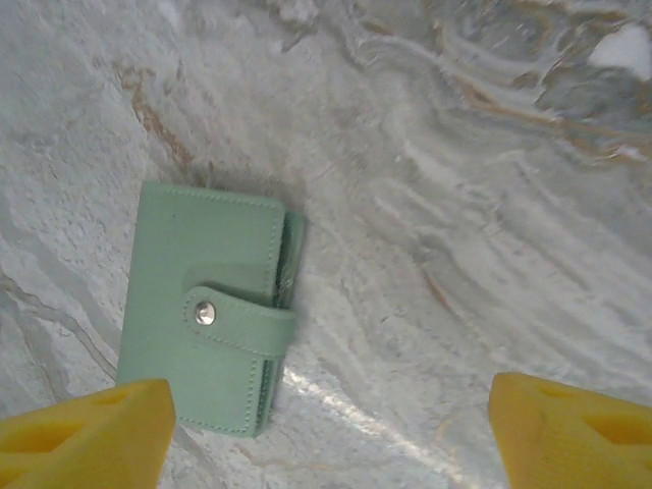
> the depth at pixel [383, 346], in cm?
16.9 centimetres
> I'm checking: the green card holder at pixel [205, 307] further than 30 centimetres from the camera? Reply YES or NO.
NO
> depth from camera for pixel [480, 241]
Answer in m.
0.158 metres
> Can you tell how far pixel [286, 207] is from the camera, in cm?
17.6 centimetres
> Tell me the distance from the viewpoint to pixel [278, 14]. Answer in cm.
18.1 centimetres
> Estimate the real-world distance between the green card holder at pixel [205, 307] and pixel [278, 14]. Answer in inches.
5.3 inches
